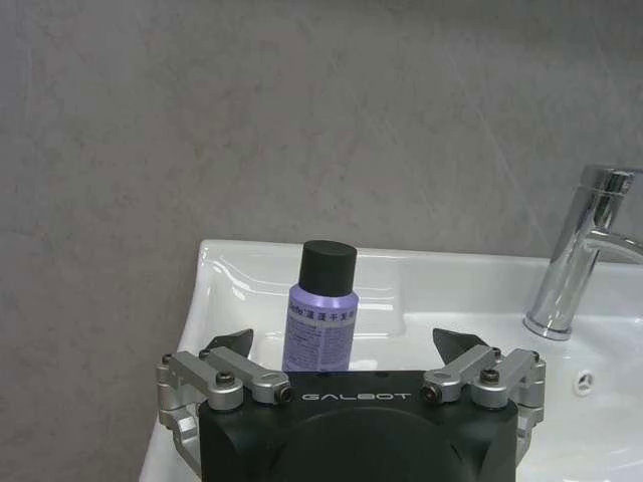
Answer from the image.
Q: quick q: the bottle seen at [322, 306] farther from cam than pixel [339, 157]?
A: No
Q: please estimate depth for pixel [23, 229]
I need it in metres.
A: 0.373 m
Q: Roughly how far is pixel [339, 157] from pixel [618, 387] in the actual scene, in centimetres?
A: 38.4 cm
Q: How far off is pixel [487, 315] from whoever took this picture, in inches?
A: 18.5 in
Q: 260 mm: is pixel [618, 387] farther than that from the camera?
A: Yes
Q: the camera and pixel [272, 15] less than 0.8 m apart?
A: Yes
